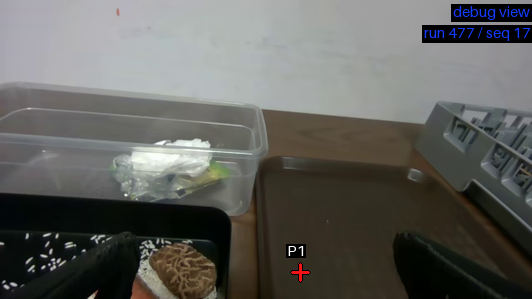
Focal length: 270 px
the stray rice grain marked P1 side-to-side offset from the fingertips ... 3.3 centimetres right
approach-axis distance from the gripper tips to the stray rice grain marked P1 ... 12.1 centimetres
